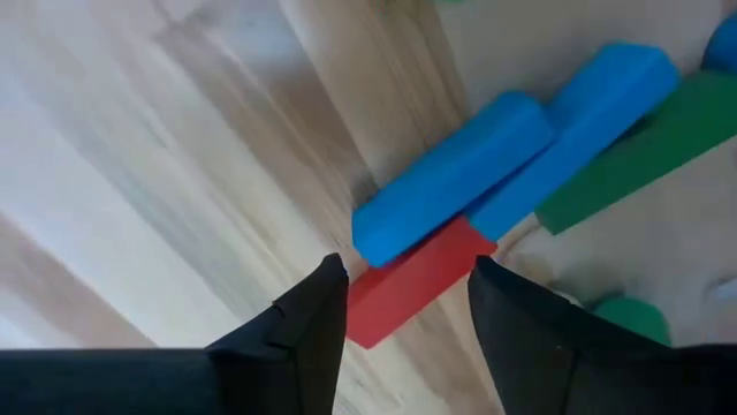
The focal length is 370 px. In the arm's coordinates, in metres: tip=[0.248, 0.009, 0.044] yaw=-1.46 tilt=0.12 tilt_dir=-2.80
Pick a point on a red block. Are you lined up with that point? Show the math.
Red block: at (393, 292)
Where the gripper would land: (399, 236)
Gap right in the picture ≈ -0.001 m
Gap up in the picture ≈ -0.032 m
Picture right, in the arm's axes = (cos(yaw), sin(yaw)) = (cos(-1.46), sin(-1.46)) = (0.111, -0.994)
Picture up, in the arm's axes = (-sin(yaw), cos(yaw)) = (0.994, 0.111)
Move = gap right · picture right + gap up · picture up = -0.001 · (0.111, -0.994) + (-0.032) · (0.994, 0.111) = (-0.032, -0.003) m
Target = tip + move = (0.248, 0.009) + (-0.032, -0.003) = (0.216, 0.006) m
Distance to move = √((-0.032)² + (-0.003)²) = 0.032 m
Lined up (within 0.02 m)? 0.032 ≥ 0.02, so no
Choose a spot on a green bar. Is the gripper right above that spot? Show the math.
Green bar: at (692, 125)
Where the gripper would land: (399, 236)
Gap right in the picture ≈ 0.102 m
Gap up in the picture ≈ 0.036 m
Picture right, in the arm's axes = (cos(yaw), sin(yaw)) = (cos(-1.46), sin(-1.46)) = (0.111, -0.994)
Picture up, in the arm's axes = (-sin(yaw), cos(yaw)) = (0.994, 0.111)
Move = gap right · picture right + gap up · picture up = 0.102 · (0.111, -0.994) + 0.036 · (0.994, 0.111) = (0.047, -0.097) m
Target = tip + move = (0.248, 0.009) + (0.047, -0.097) = (0.295, -0.088) m
Distance to move = √(0.047² + (-0.097)²) = 0.108 m
Lined up (within 0.02 m)? 0.108 ≥ 0.02, so no
